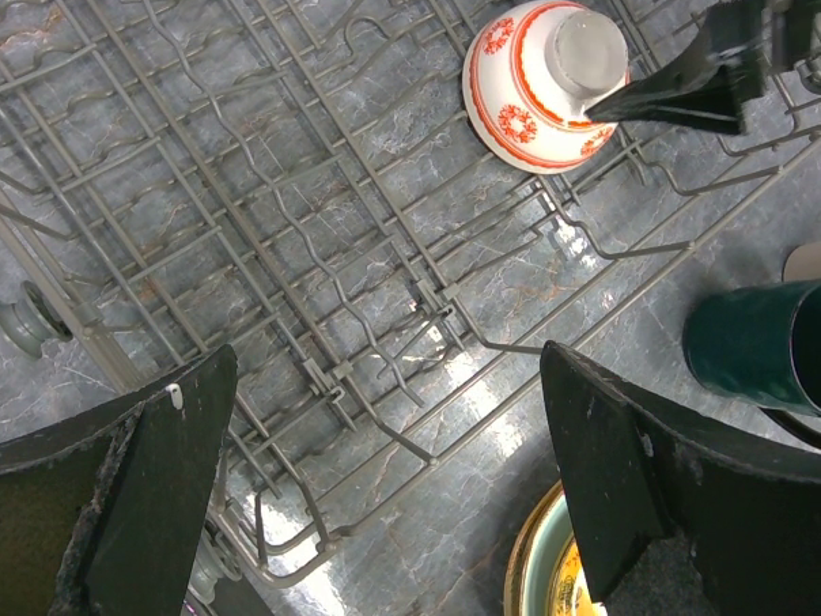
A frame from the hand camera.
If a printed copy of the photo were rotated by 180 degrees once, where would the glossy dark green mug at [753, 337] be, left or right?
Answer:
left
Does the dish rack at [215, 154] come after or before the image centre in a right-to-left scan?
Answer:
after
